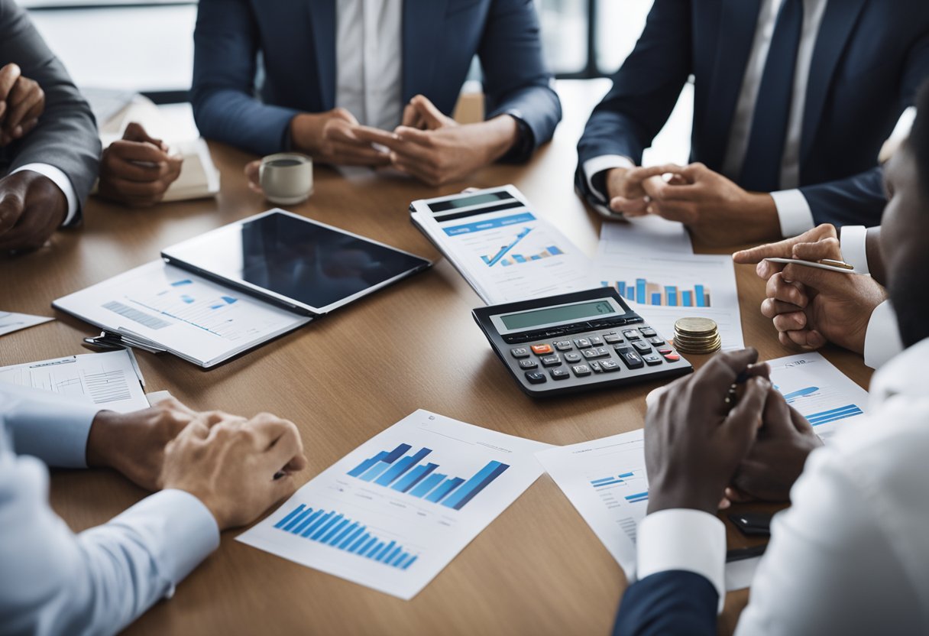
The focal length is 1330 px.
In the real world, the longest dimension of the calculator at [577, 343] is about 0.202m.
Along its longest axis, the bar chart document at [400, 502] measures 0.253m.
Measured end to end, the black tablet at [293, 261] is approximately 0.288m.
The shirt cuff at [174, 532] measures 0.065m across.
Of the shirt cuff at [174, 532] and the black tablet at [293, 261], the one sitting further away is the black tablet.
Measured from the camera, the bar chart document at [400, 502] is 1.089m away.
